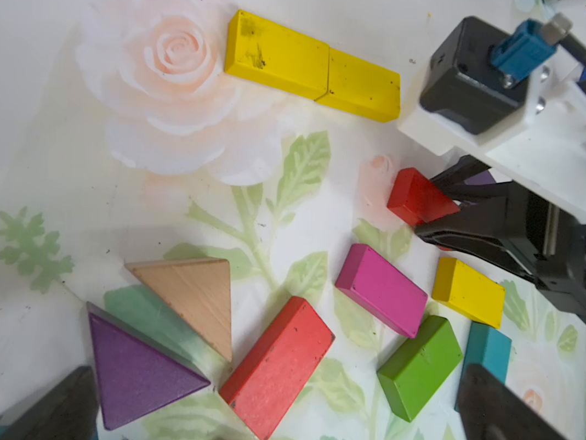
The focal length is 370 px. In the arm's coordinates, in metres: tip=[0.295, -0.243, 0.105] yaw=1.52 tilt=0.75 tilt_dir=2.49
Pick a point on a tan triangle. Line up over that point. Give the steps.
Tan triangle: pixel (193, 282)
Spot straight below the gripper: (205, 326)
Gap right in the image ~ -0.006 m
Gap up in the image ~ 0.018 m
Image right, in the arm's axes = (cos(yaw), sin(yaw)) = (cos(1.52), sin(1.52)) = (0.051, 0.999)
Image up, in the arm's axes = (-sin(yaw), cos(yaw)) = (-0.999, 0.051)
Move = gap right * image right + gap up * image up = -0.006 * (0.051, 0.999) + 0.018 * (-0.999, 0.051) = (-0.018, -0.005) m
New position = tip + move = (0.295, -0.243) + (-0.018, -0.005) = (0.277, -0.248) m
Distance to move = sqrt((-0.018)**2 + (-0.005)**2) = 0.019 m
Lined up already (within 0.02 m)? 0.019 < 0.02, so yes
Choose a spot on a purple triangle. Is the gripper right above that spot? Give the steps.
Purple triangle: pixel (142, 381)
Spot straight below the gripper: (205, 326)
Gap right in the image ~ -0.025 m
Gap up in the image ~ -0.016 m
Image right, in the arm's axes = (cos(yaw), sin(yaw)) = (cos(1.52), sin(1.52)) = (0.051, 0.999)
Image up, in the arm's axes = (-sin(yaw), cos(yaw)) = (-0.999, 0.051)
Move = gap right * image right + gap up * image up = -0.025 * (0.051, 0.999) + (-0.016) * (-0.999, 0.051) = (0.015, -0.026) m
New position = tip + move = (0.295, -0.243) + (0.015, -0.026) = (0.310, -0.269) m
Distance to move = sqrt(0.015**2 + (-0.026)**2) = 0.030 m
Lined up (within 0.02 m)? 0.030 >= 0.02, so no
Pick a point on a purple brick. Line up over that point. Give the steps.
Purple brick: pixel (373, 282)
Spot straight below the gripper: (205, 326)
Gap right in the image ~ 0.107 m
Gap up in the image ~ 0.008 m
Image right, in the arm's axes = (cos(yaw), sin(yaw)) = (cos(1.52), sin(1.52)) = (0.051, 0.999)
Image up, in the arm's axes = (-sin(yaw), cos(yaw)) = (-0.999, 0.051)
Move = gap right * image right + gap up * image up = 0.107 * (0.051, 0.999) + 0.008 * (-0.999, 0.051) = (-0.003, 0.107) m
New position = tip + move = (0.295, -0.243) + (-0.003, 0.107) = (0.292, -0.136) m
Distance to move = sqrt((-0.003)**2 + 0.107**2) = 0.107 m
Lined up already (within 0.02 m)? 0.107 >= 0.02, so no
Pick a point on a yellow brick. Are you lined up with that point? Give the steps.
Yellow brick: pixel (270, 56)
Spot straight below the gripper: (205, 326)
Gap right in the image ~ 0.038 m
Gap up in the image ~ 0.127 m
Image right, in the arm's axes = (cos(yaw), sin(yaw)) = (cos(1.52), sin(1.52)) = (0.051, 0.999)
Image up, in the arm's axes = (-sin(yaw), cos(yaw)) = (-0.999, 0.051)
Move = gap right * image right + gap up * image up = 0.038 * (0.051, 0.999) + 0.127 * (-0.999, 0.051) = (-0.125, 0.044) m
New position = tip + move = (0.295, -0.243) + (-0.125, 0.044) = (0.170, -0.199) m
Distance to move = sqrt((-0.125)**2 + 0.044**2) = 0.133 m
Lined up (within 0.02 m)? 0.133 >= 0.02, so no
